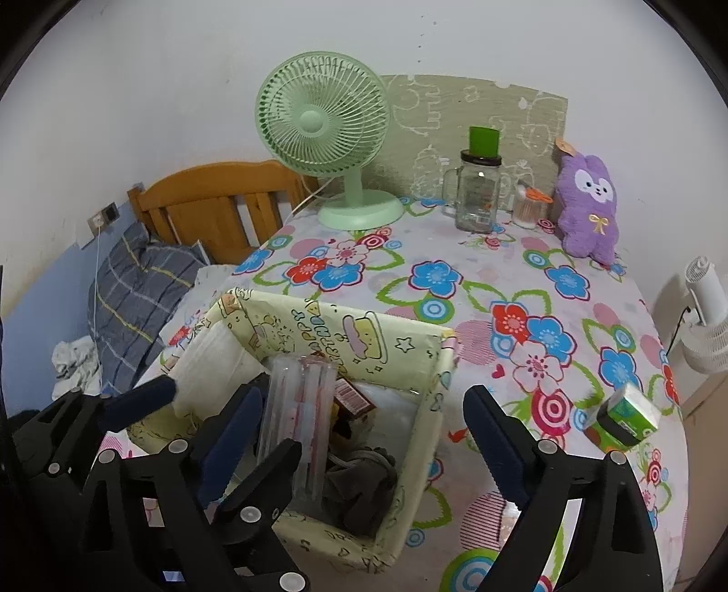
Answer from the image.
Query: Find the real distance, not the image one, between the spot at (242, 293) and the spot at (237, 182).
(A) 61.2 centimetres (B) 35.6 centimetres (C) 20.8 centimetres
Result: A
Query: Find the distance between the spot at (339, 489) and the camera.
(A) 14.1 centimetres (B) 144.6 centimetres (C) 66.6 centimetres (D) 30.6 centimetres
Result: A
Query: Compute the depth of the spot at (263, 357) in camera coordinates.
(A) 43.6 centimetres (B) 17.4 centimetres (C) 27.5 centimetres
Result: C
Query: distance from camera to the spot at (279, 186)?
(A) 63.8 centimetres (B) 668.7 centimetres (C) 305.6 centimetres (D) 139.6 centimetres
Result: A
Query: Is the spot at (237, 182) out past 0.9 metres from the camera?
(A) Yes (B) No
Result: B
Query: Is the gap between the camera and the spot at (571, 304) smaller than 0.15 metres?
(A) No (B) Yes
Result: A
